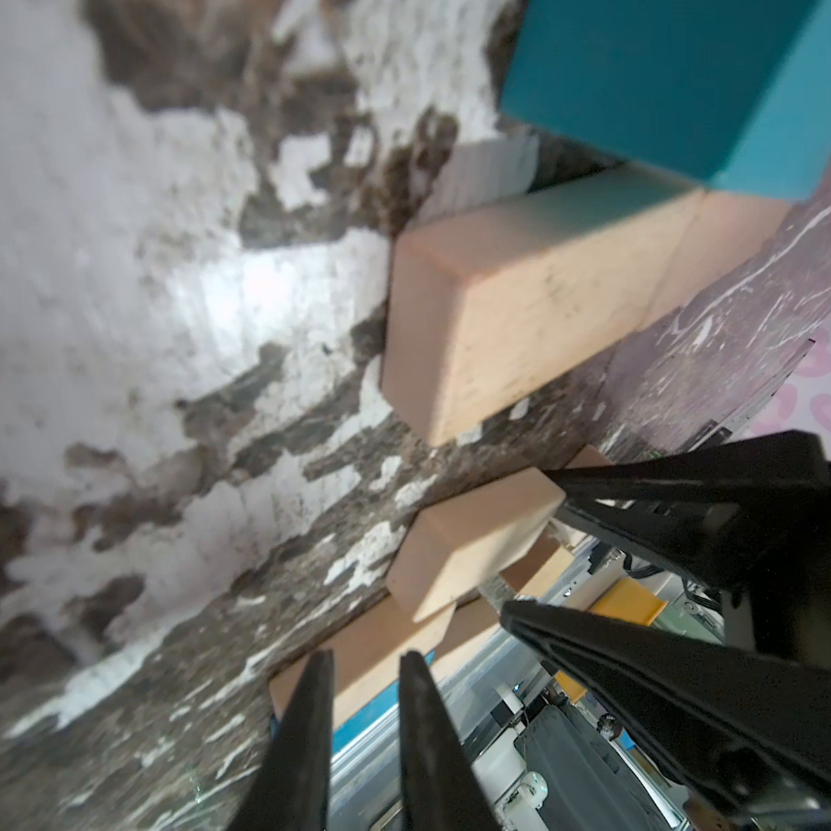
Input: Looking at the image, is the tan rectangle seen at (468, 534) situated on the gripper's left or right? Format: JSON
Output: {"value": "right"}
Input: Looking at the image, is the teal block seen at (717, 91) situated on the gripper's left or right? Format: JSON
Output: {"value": "right"}
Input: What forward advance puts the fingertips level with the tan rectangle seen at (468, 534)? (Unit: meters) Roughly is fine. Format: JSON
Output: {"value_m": 0.03}
